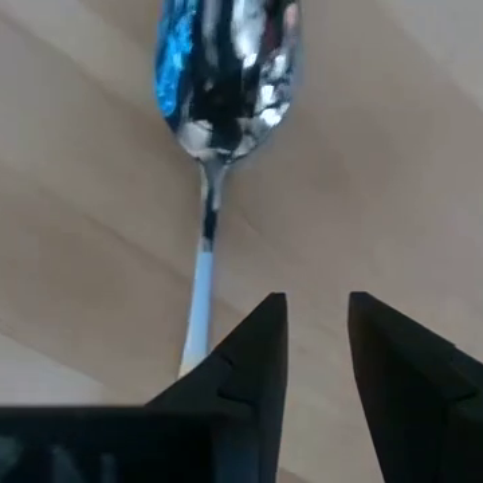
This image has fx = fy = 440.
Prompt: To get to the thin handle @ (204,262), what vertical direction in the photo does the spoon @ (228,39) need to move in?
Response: down

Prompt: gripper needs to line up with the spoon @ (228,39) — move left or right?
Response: left

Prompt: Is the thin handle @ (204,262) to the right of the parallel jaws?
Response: no

